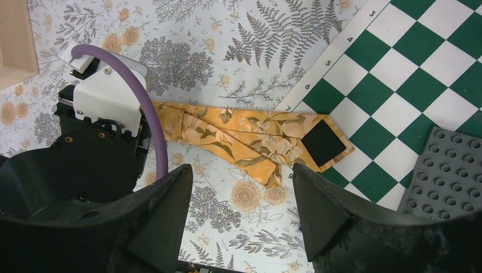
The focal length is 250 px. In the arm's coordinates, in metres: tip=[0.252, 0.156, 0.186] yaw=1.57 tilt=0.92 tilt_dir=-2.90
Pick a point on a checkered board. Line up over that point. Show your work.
Checkered board: pixel (397, 69)
Going straight down, the gripper lands at: (285, 154)
Error right in the picture ≈ 0.130 m
Error up in the picture ≈ 0.098 m
Picture right, in the arm's axes = (cos(yaw), sin(yaw)) = (cos(1.57), sin(1.57)) = (0.001, 1.000)
Picture up, in the arm's axes = (-sin(yaw), cos(yaw)) = (-1.000, 0.001)
Move = error right × picture right + error up × picture up = 0.130 × (0.001, 1.000) + 0.098 × (-1.000, 0.001) = (-0.098, 0.130) m
New position = tip + move = (0.252, 0.156) + (-0.098, 0.130) = (0.154, 0.286) m
Length of the move = √((-0.098)² + 0.130²) = 0.163 m
Lined up already (within 0.02 m)? 0.163 ≥ 0.02, so no
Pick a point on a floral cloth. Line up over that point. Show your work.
Floral cloth: pixel (252, 136)
Going straight down, the gripper lands at: (285, 154)
Error right in the picture ≈ -0.044 m
Error up in the picture ≈ 0.023 m
Picture right, in the arm's axes = (cos(yaw), sin(yaw)) = (cos(1.57), sin(1.57)) = (0.001, 1.000)
Picture up, in the arm's axes = (-sin(yaw), cos(yaw)) = (-1.000, 0.001)
Move = error right × picture right + error up × picture up = -0.044 × (0.001, 1.000) + 0.023 × (-1.000, 0.001) = (-0.023, -0.044) m
New position = tip + move = (0.252, 0.156) + (-0.023, -0.044) = (0.229, 0.112) m
Length of the move = √((-0.023)² + (-0.044)²) = 0.050 m
Lined up already (within 0.02 m)? 0.050 ≥ 0.02, so no
